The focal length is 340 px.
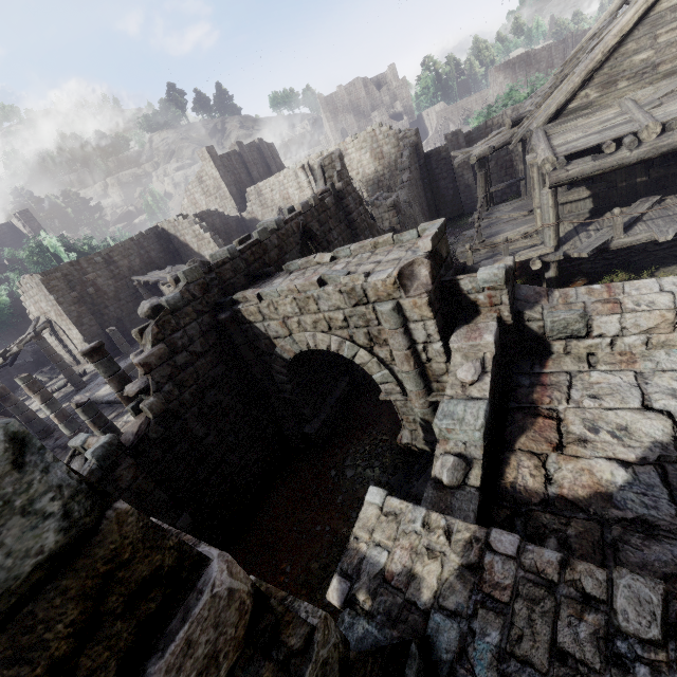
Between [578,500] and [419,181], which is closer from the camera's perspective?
[578,500]

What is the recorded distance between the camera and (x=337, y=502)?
8.20 meters

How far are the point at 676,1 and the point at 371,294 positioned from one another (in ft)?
38.0

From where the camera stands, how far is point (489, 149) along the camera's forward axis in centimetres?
1519

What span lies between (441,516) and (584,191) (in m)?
12.3

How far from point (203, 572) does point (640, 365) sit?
714cm

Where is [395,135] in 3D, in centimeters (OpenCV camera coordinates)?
(447, -1602, 2677)

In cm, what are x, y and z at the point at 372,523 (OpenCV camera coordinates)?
(44, 234, 429)

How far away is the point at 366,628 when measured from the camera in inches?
119

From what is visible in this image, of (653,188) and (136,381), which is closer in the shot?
(136,381)

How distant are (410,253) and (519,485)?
4.30 meters

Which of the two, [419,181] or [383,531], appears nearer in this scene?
[383,531]

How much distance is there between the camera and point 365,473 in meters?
8.65

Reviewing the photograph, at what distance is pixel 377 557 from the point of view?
3957 mm

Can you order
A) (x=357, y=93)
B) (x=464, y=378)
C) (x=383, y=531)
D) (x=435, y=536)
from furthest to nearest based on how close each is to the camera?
(x=357, y=93)
(x=464, y=378)
(x=383, y=531)
(x=435, y=536)

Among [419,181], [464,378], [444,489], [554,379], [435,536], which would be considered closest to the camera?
[435,536]

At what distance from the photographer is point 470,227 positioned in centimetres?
2431

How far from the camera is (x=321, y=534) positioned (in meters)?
7.65

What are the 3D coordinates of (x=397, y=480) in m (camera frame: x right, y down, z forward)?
(1.37, 3.33, 7.91)

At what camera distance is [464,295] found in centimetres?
656

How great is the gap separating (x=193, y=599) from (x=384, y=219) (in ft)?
69.8

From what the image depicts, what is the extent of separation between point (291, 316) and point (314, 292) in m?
1.04

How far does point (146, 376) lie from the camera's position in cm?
746
